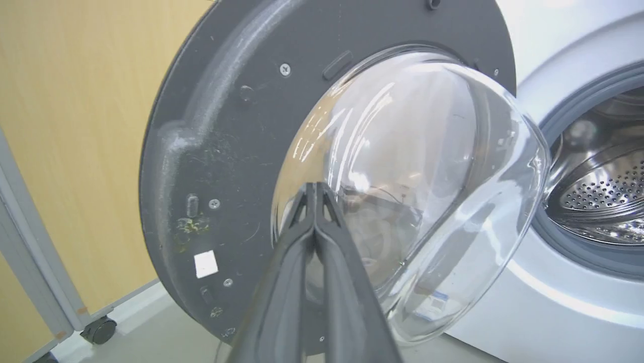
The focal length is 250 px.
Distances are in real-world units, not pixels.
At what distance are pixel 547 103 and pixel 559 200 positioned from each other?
0.565 feet

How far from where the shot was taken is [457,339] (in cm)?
58.9

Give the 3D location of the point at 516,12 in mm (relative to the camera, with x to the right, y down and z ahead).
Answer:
(290, -240, 336)

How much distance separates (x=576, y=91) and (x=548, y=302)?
38.0cm

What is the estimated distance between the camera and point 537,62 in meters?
0.340

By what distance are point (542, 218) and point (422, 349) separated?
15.87 inches

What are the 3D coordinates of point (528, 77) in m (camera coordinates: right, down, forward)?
(0.325, -0.153, 0.362)

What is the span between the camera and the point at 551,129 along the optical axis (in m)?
0.369

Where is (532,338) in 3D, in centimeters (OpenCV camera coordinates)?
(44.1, 33.4, 47.5)

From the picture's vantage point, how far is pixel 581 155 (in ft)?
1.211

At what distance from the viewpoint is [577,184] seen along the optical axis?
0.386 metres

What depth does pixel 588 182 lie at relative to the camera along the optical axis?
378 millimetres

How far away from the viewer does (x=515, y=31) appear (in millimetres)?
343

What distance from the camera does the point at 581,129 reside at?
0.354m

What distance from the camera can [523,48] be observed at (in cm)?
34.4
